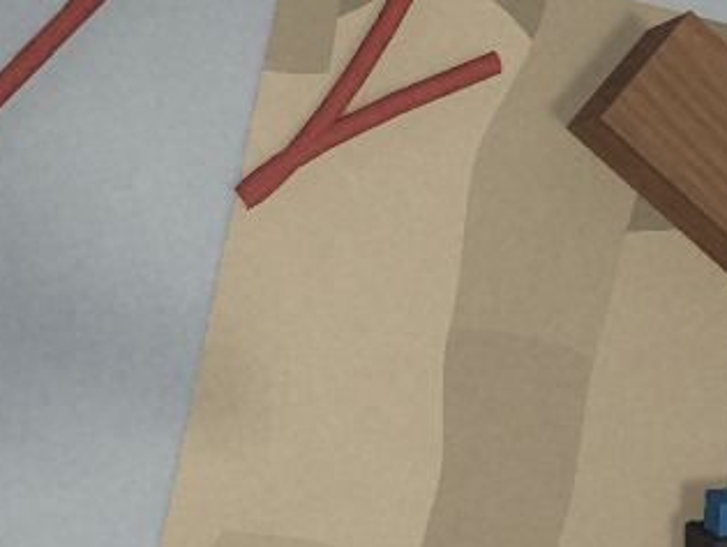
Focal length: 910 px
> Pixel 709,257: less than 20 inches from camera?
Yes.
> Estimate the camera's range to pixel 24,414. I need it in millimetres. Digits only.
218
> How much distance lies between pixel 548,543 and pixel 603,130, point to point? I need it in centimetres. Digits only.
10.5
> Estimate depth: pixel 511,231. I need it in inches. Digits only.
9.3
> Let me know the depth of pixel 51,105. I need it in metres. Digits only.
0.216
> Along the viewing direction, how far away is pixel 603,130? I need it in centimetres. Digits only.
22.1
